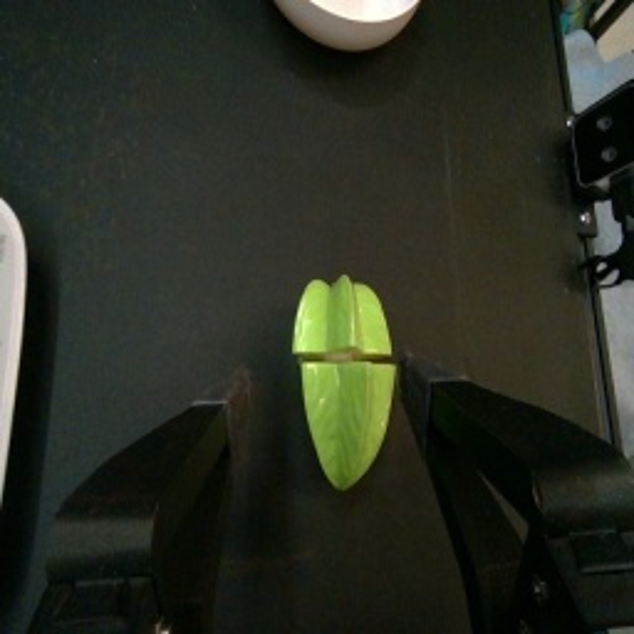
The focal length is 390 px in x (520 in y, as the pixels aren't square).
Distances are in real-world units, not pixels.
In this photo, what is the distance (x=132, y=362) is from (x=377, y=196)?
0.150m

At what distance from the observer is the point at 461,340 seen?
0.755 ft

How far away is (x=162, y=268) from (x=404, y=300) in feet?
0.435

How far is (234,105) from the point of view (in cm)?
21.7

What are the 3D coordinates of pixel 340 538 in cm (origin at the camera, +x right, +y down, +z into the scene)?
(1.1, 8.3, 19.6)

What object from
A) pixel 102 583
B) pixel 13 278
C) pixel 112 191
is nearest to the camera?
pixel 102 583

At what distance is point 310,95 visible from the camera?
0.752ft

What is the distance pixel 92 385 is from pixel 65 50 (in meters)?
0.131

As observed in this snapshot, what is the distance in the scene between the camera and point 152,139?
7.99 inches

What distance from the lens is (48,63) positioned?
19.5 centimetres

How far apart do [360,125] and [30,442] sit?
0.688 feet

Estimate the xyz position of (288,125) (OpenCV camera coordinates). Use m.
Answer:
(-0.017, -0.084, 0.223)

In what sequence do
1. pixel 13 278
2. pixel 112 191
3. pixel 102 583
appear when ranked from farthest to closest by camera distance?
pixel 112 191 → pixel 13 278 → pixel 102 583

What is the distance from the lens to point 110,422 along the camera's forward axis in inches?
6.99

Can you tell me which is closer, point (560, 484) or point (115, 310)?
point (560, 484)

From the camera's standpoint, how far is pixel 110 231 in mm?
191

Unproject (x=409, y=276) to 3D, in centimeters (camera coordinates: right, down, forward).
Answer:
(5.4, -1.9, 22.8)

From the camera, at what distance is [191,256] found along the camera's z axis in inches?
7.82

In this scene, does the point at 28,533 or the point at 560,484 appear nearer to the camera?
the point at 560,484

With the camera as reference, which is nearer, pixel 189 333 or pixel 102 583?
pixel 102 583

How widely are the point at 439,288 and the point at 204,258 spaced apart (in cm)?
13.5

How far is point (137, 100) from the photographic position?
0.670ft

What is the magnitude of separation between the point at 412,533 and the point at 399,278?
106 mm
